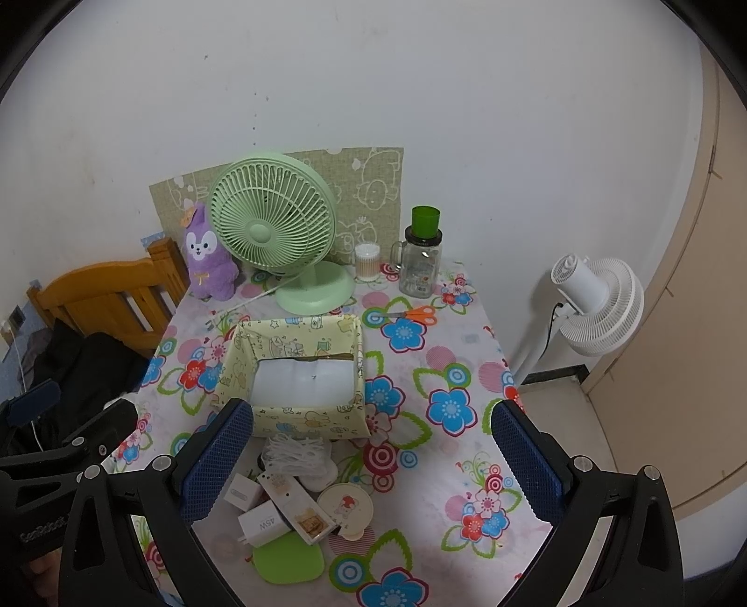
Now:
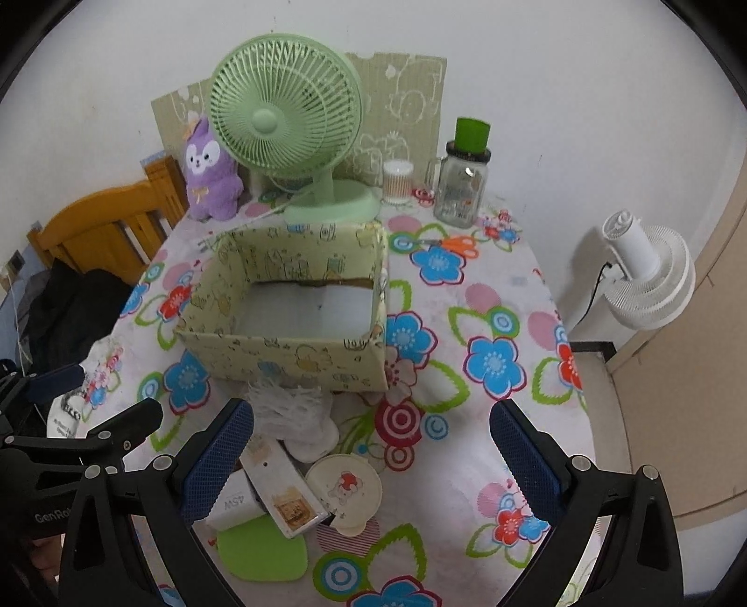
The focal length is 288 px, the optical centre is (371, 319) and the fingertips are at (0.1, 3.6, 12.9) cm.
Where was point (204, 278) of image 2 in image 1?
[226, 361]
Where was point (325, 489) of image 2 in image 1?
[332, 509]
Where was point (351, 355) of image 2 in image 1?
[342, 415]
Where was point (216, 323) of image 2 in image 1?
[238, 395]
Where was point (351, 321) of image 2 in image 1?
[339, 387]
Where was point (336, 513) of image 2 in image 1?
[341, 525]
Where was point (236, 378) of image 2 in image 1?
[258, 435]
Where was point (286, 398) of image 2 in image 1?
[298, 447]
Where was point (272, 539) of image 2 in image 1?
[297, 550]
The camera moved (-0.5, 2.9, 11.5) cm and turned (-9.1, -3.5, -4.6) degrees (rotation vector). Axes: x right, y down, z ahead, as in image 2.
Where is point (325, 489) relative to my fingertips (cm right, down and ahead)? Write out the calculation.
Same point in image 1: (332, 509)
Lens distortion: too large to triangulate
Depth by eye: about 23.1 cm
Right of the camera: about -4.3 cm
Down from the camera: about 15.8 cm
Offset = (right, down, depth) - fingertips = (-4.3, 15.8, 23.1) - (0.1, 3.6, 12.9) = (-4.4, 12.2, 10.2) cm
Between the fingers? no
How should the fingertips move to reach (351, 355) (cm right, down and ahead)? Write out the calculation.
Same point in image 1: (342, 415)
Lens distortion: small
With the camera's turn undone = (342, 415) rotated by (9.1, 3.5, 4.6) degrees = (355, 364)
Shift in y = 364 - 355 = 9 px, too small to triangulate
Depth by eye: about 22.3 cm
Right of the camera = (x - centre x) * depth / focal length = (351 - 371) * 22.3 / 288 = -1.5 cm
Down from the camera = (y - centre y) * depth / focal length = (355 - 319) * 22.3 / 288 = 2.8 cm
Offset = (right, down, depth) - fingertips = (-1.5, 2.8, 22.3) - (0.1, 3.6, 12.9) = (-1.6, -0.8, 9.4) cm
Between the fingers? no
